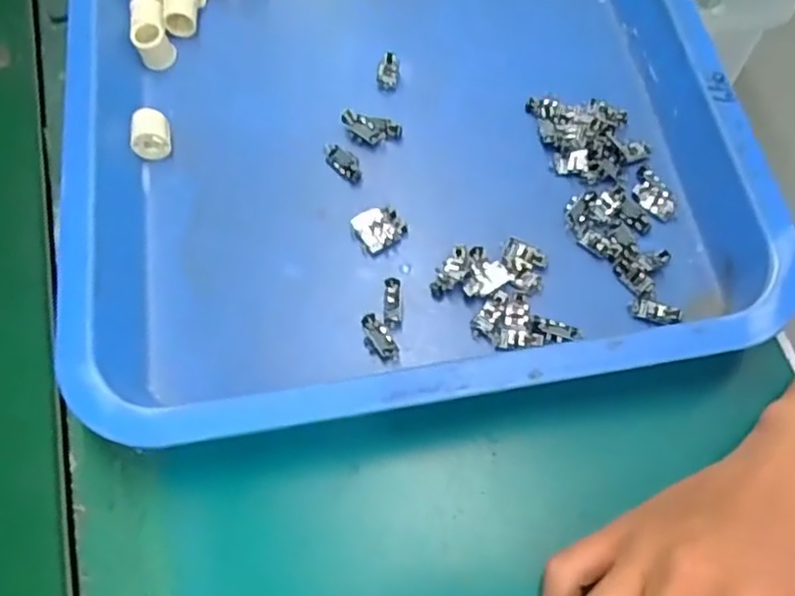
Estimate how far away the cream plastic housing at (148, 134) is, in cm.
37.9
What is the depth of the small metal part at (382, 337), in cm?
33.6
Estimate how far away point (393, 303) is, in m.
0.34
